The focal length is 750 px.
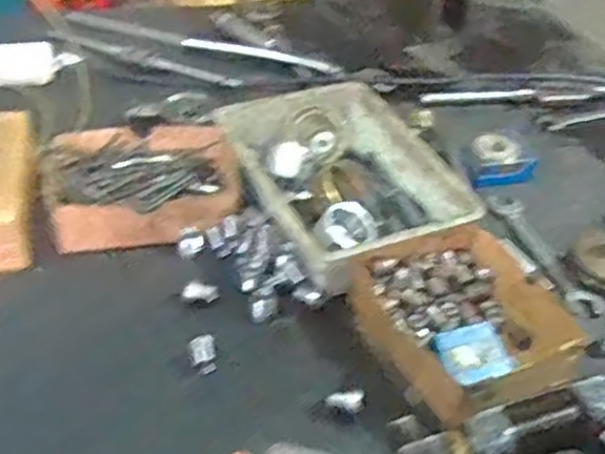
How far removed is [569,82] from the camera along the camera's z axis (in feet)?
3.243

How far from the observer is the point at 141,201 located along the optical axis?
0.734m

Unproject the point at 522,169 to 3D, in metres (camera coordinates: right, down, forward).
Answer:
(0.236, -0.062, 0.795)

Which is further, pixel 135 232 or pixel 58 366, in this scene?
pixel 135 232

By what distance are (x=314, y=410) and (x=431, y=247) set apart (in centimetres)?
20.0

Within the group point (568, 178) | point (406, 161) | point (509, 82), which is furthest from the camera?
point (509, 82)

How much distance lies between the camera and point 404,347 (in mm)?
594

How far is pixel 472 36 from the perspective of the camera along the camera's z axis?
1168 mm

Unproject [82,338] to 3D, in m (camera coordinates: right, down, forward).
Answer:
(-0.179, 0.091, 0.625)

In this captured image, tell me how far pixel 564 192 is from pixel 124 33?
598 millimetres

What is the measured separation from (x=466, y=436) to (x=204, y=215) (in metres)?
0.385

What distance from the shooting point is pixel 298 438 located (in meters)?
0.541

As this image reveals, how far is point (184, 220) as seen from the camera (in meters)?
0.686

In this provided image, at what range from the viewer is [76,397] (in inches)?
23.33

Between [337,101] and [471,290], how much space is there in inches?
10.71

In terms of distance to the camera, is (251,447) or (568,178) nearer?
(251,447)

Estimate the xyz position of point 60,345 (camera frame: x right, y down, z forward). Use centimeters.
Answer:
(-19.5, 9.6, 62.0)

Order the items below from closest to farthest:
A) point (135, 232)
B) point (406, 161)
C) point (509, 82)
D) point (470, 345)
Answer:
point (470, 345) < point (135, 232) < point (406, 161) < point (509, 82)

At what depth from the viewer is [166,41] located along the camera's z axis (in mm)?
988

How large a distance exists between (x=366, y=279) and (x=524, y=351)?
5.76 inches

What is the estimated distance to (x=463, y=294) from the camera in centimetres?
65.6

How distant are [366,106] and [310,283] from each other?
236 millimetres
